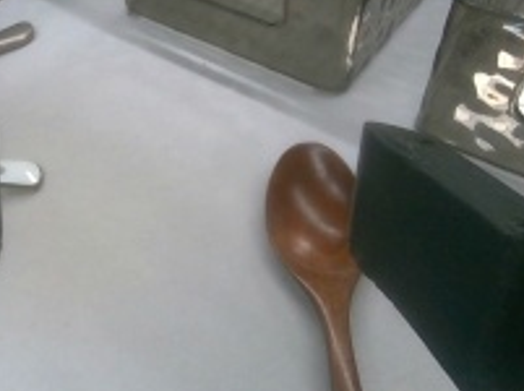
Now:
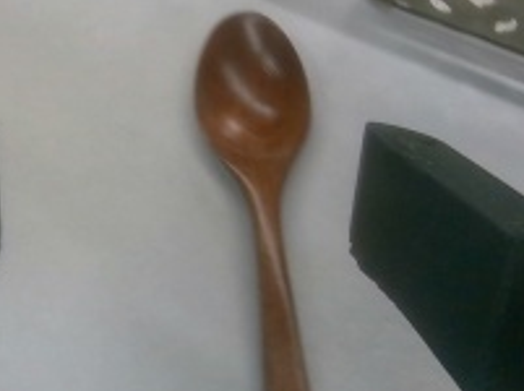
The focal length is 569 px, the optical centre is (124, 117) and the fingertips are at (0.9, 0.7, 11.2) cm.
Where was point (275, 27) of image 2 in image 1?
[337, 158]
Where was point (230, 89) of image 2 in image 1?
[298, 210]
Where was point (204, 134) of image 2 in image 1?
[275, 250]
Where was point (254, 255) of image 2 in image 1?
[326, 365]
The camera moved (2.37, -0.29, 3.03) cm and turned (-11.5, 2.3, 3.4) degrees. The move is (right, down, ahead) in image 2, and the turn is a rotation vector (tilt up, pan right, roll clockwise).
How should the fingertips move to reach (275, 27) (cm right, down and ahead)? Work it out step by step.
In image 1: (337, 158)
Lens distortion: small
Without the rotation = (337, 158) rotated by (11.5, -2.3, -3.4) degrees = (311, 32)
Disparity in x = 311 - 275 = 36 px
Pixels from centre = 311 - 124 = 187 px
Depth = (focal length * move right - pixels from centre * move ahead) / disparity = (569 * 2.37 - 187 * 3.03) / 36 = (1348.53 - 566.61) / 36 = 781.92 / 36 = 21.7 cm
Right of the camera = (x - centre x) * depth / focal length = (275 - 124) * 21.7 / 569 = 5.8 cm
Down from the camera = (y - centre y) * depth / focal length = (27 - 117) * 21.7 / 569 = -3.4 cm
Offset = (right, down, depth) - fingertips = (5.8, -3.4, 21.7) - (0.9, 0.7, 11.2) = (4.9, -4.1, 10.5) cm
Is that point where the fingertips would close? no
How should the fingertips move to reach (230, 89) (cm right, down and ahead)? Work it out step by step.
In image 1: (298, 210)
Lens distortion: small
Without the rotation = (298, 210) rotated by (11.5, -2.3, -3.4) degrees = (273, 85)
Disparity in x = 273 - 230 = 43 px
Pixels from centre = 273 - 124 = 149 px
Depth = (focal length * move right - pixels from centre * move ahead) / disparity = (569 * 2.37 - 149 * 3.03) / 43 = (1348.53 - 451.47) / 43 = 897.06 / 43 = 20.9 cm
Right of the camera = (x - centre x) * depth / focal length = (230 - 124) * 20.9 / 569 = 3.9 cm
Down from the camera = (y - centre y) * depth / focal length = (89 - 117) * 20.9 / 569 = -1.0 cm
Offset = (right, down, depth) - fingertips = (3.9, -1.0, 20.9) - (0.9, 0.7, 11.2) = (3.0, -1.7, 9.7) cm
Is that point where the fingertips would close? no
